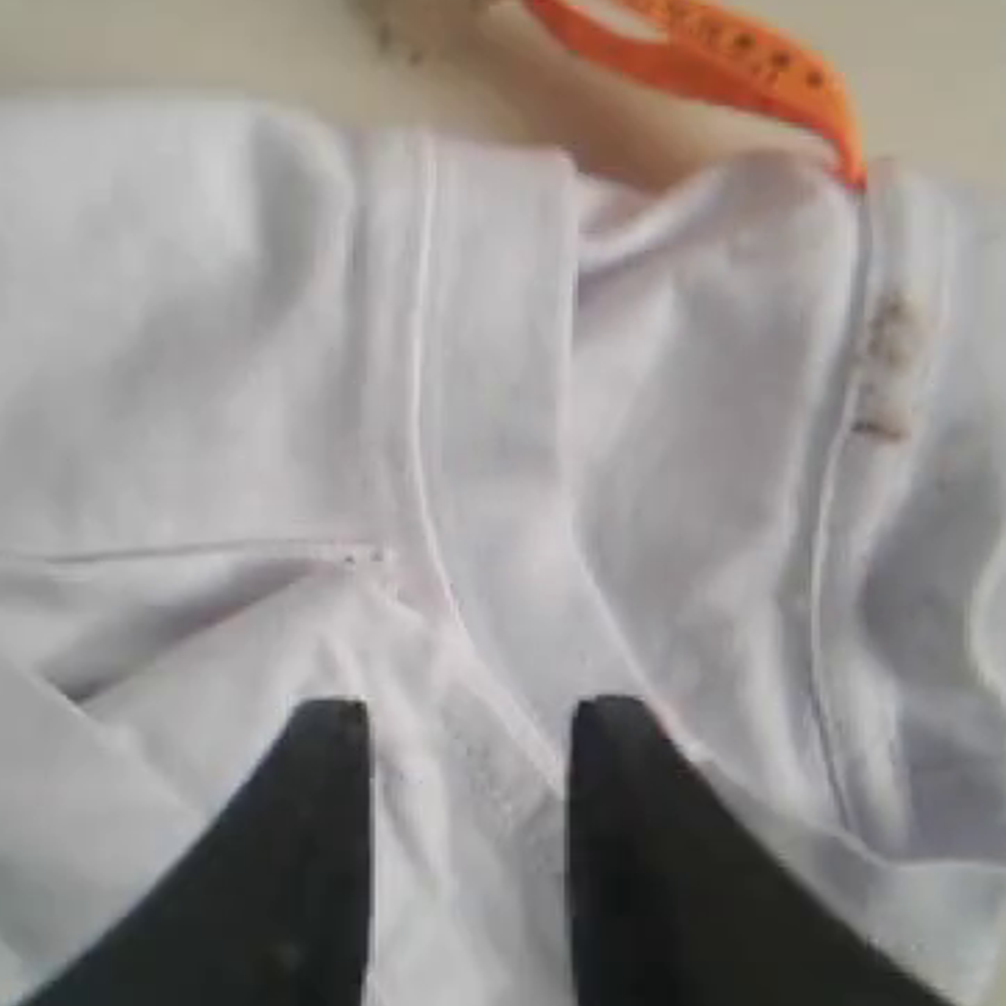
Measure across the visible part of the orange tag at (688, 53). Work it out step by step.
Actual span ≈ 1.2 cm
Endpoints: (670, 92), (712, 4)
Apparent span = √((712 − 670)² + (92 − 4)²) = 98 px
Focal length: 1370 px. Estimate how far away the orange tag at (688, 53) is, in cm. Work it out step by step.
Depth = focal length × actual span / apparent span = 1370 × 1.2 / 98 = 16.8 cm
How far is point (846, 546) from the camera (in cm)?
18.1
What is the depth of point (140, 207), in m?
0.153
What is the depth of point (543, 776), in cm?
18.5
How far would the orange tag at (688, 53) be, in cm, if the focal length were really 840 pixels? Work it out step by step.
Depth = focal length × actual span / apparent span = 840 × 1.2 / 98 = 10.3 cm
